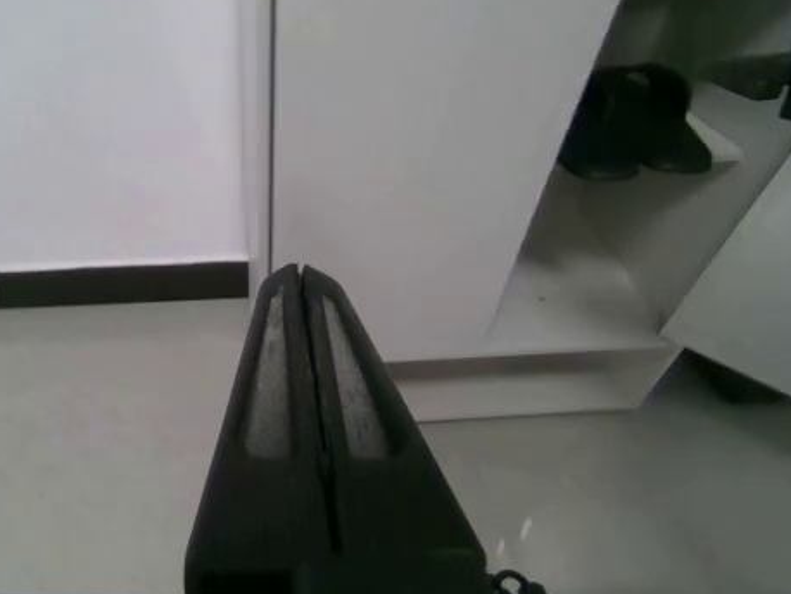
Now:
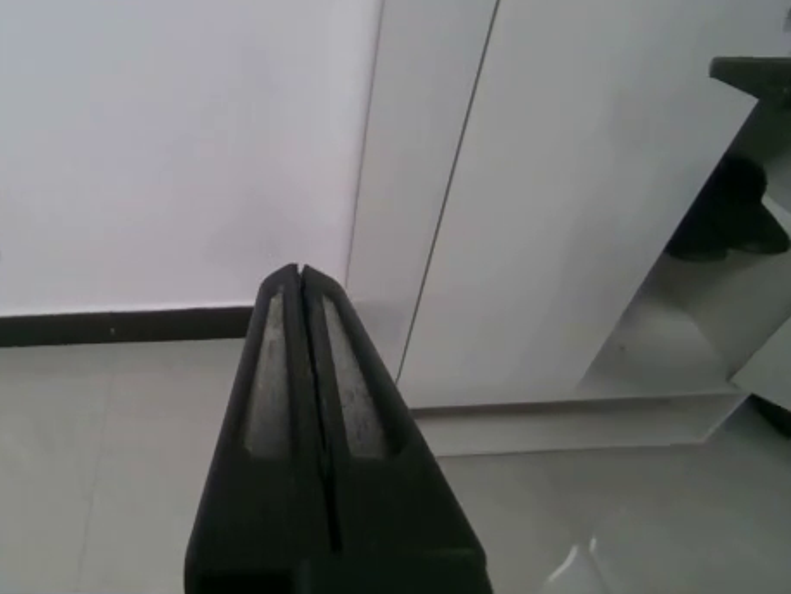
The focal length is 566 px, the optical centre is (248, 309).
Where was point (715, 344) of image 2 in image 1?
[645, 292]
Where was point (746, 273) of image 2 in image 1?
[673, 206]
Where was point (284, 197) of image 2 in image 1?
[159, 135]
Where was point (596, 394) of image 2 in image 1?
[510, 350]
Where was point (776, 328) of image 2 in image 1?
[703, 264]
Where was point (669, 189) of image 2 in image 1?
[546, 72]
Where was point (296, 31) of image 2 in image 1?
out of view
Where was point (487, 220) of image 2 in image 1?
[327, 112]
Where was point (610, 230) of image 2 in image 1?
[484, 129]
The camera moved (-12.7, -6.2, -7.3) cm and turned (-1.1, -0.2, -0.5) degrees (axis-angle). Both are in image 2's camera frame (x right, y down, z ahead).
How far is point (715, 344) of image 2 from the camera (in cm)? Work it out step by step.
Match in image 1: (645, 292)
Lens distortion: too large to triangulate
Depth ≈ 60.5 cm
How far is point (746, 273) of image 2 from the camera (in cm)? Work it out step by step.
Match in image 1: (673, 206)
Lens distortion: too large to triangulate
Depth ≈ 56.4 cm
